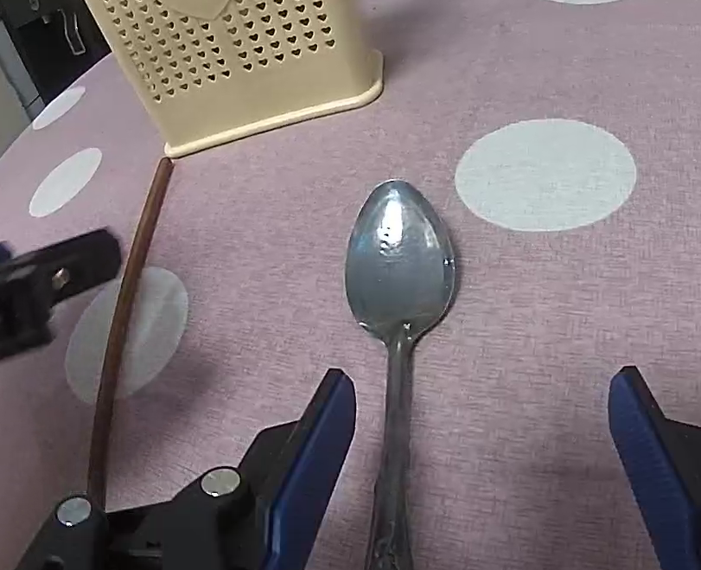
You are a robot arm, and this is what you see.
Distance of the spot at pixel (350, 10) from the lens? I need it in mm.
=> The depth is 230 millimeters.
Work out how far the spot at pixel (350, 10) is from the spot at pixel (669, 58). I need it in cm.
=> Somewhere around 16.4 centimeters.
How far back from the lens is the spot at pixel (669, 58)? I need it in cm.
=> Its depth is about 21.6 centimeters.
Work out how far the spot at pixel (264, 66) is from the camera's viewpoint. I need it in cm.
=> Roughly 25.0 centimeters.
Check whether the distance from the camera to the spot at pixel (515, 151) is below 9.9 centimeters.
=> no
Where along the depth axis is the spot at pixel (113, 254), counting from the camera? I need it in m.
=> About 0.179 meters.
